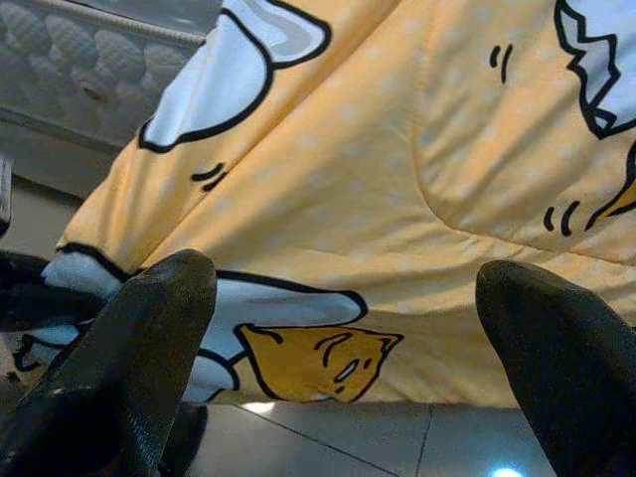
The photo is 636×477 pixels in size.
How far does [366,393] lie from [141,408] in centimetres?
31.4

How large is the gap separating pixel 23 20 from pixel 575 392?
2.170 ft

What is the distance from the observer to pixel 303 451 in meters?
0.675

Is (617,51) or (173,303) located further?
(617,51)

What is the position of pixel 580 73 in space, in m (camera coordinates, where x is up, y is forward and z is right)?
(0.098, 0.239, 0.155)

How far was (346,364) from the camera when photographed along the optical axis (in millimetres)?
326

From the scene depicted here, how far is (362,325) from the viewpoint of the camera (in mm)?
285

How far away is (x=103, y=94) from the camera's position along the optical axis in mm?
537

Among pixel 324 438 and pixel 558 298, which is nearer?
pixel 558 298

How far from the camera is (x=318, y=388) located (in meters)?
0.338

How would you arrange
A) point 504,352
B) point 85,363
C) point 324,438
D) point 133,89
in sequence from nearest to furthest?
point 85,363 < point 504,352 < point 133,89 < point 324,438

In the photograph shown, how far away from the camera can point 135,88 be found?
1.634 feet

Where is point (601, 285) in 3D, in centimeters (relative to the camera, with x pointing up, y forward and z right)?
(-3.1, 26.2, 18.3)

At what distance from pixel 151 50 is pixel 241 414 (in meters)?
0.581

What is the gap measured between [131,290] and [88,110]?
63.2 centimetres

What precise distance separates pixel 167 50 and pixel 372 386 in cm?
39.9

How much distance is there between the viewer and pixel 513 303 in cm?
8.7

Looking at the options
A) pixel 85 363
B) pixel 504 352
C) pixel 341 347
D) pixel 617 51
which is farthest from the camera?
pixel 341 347

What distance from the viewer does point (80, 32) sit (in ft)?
1.512

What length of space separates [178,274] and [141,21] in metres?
0.437

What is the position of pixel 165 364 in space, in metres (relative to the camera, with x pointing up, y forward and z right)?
(-0.023, 0.072, -0.028)

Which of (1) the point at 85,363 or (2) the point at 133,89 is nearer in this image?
(1) the point at 85,363

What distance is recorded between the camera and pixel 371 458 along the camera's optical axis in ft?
2.187
